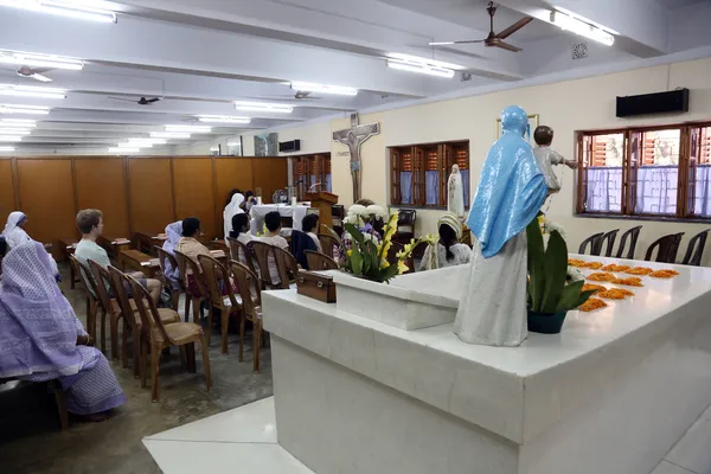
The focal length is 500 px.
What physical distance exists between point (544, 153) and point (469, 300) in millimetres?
720

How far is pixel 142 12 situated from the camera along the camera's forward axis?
4.11m

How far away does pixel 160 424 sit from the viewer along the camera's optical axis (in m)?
2.90

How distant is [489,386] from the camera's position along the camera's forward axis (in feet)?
4.45

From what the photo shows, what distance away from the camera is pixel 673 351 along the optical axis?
207 cm

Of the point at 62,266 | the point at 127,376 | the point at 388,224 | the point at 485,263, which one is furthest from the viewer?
the point at 62,266

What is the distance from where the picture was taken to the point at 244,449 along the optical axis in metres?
2.39

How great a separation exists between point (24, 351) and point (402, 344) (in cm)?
223

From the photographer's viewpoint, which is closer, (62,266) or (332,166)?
(62,266)

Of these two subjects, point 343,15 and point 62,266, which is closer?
point 343,15

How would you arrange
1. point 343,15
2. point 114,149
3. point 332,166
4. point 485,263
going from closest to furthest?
point 485,263, point 343,15, point 332,166, point 114,149

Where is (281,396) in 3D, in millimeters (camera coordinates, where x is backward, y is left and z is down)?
(-2314, 342, 735)

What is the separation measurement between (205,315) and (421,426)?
159 inches

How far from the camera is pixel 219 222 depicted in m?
11.0

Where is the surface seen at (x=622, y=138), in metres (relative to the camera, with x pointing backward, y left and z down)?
(-6.21, -3.31, -1.22)

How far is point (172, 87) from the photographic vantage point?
7941mm

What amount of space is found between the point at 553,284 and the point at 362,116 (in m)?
8.53

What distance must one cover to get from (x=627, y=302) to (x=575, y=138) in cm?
495

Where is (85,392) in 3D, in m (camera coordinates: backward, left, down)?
(-2.88, 1.55, 0.90)

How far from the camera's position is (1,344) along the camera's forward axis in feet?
8.71

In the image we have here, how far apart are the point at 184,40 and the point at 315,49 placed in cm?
183

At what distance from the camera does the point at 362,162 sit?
9742mm

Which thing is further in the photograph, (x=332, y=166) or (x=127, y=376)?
(x=332, y=166)
